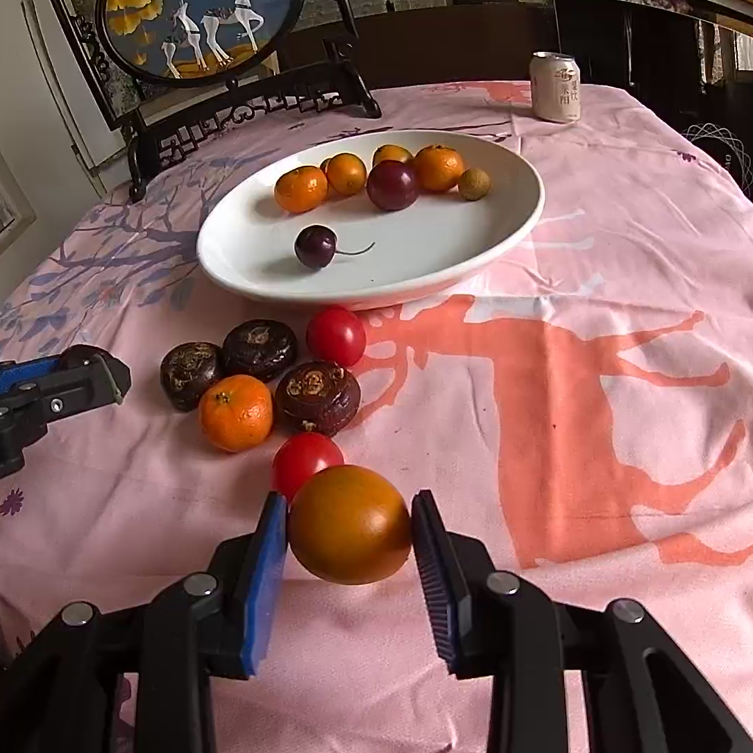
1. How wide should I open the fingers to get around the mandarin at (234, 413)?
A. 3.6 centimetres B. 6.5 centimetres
A
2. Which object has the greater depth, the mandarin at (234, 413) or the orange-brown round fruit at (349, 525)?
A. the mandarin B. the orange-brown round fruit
A
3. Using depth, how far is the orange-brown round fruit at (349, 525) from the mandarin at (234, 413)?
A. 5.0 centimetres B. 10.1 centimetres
B
